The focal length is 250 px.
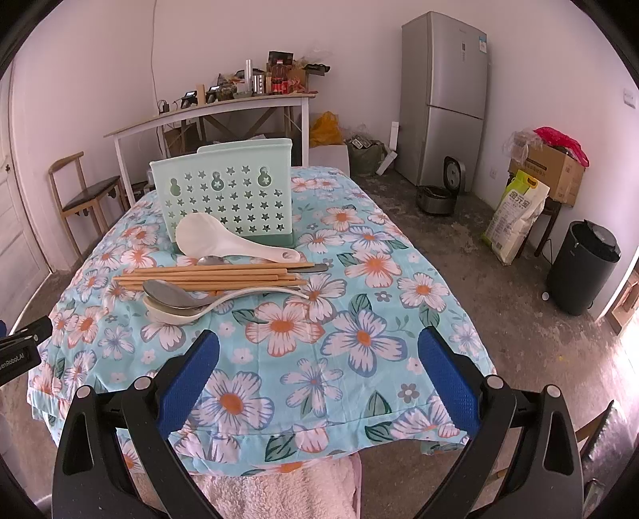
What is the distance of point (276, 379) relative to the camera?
0.186 meters

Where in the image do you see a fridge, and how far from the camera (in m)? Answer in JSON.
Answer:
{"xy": [443, 100], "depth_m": 1.464}

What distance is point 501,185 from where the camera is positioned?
1612 millimetres

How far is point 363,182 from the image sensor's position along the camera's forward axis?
82.06 inches

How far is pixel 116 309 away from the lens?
22.9cm

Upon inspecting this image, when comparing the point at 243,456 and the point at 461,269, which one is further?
the point at 461,269

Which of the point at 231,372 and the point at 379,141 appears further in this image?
the point at 379,141

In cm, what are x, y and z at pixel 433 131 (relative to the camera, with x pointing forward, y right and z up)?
(164.1, 95.6, 108.2)

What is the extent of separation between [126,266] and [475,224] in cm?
194.8

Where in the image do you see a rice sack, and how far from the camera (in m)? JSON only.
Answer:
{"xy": [515, 215], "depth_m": 1.031}

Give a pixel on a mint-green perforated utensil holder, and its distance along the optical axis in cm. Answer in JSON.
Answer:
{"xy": [229, 191], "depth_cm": 28.9}

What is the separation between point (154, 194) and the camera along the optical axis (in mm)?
534

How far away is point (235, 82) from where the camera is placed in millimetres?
1531

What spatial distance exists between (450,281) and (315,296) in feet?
3.344

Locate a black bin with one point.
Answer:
[583, 267]

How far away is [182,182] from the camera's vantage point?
0.271m

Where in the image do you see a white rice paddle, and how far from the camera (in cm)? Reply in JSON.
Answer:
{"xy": [223, 242], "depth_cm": 30.7}

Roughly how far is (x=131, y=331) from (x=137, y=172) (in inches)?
92.57

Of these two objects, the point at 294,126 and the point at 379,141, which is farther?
the point at 379,141

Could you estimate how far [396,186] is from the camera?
79.89 inches

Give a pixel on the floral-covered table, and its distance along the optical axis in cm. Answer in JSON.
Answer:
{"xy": [359, 339], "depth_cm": 22.0}

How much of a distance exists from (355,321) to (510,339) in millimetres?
974

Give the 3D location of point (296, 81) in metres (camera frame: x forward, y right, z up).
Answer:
(1.564, -0.156, 1.459)
